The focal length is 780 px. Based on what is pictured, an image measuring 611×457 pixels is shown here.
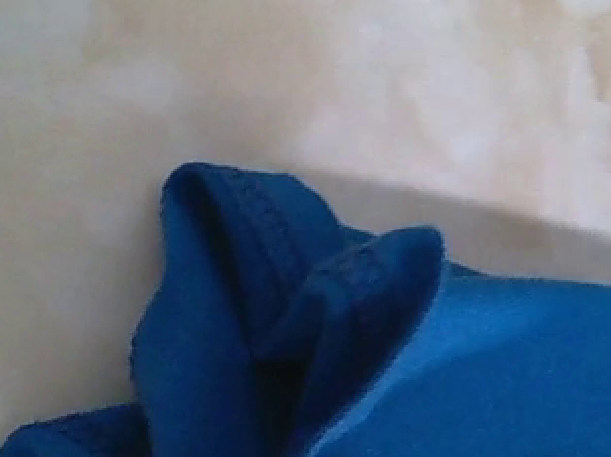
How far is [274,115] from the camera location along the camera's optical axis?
0.15 m

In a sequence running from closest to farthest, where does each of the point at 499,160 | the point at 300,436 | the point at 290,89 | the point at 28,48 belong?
the point at 300,436
the point at 28,48
the point at 290,89
the point at 499,160

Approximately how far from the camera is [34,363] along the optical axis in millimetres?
121

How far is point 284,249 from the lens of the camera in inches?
4.81

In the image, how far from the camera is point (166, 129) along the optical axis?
137 mm

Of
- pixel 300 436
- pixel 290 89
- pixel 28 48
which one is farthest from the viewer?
pixel 290 89

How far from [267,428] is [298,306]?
1.9 centimetres

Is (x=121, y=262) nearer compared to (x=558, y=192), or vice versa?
(x=121, y=262)

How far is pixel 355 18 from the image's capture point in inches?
6.28

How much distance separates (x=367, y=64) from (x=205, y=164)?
0.144ft

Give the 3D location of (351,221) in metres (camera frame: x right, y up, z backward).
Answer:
(0.009, 0.001, -0.153)

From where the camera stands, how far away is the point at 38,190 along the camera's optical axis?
0.412ft

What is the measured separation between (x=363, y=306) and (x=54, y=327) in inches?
1.97

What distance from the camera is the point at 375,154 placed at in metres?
0.16

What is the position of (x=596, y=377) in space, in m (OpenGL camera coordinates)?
(0.057, -0.029, -0.149)

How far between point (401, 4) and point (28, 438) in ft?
0.36

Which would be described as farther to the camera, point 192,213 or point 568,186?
point 568,186

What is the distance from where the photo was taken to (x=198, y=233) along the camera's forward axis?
0.13m

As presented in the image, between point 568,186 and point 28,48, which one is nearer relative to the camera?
point 28,48

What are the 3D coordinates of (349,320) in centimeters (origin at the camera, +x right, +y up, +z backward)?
(0.6, -1.3, -11.1)

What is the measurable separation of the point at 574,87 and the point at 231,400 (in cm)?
12.1

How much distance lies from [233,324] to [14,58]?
0.180 feet

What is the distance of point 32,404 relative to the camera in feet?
0.40
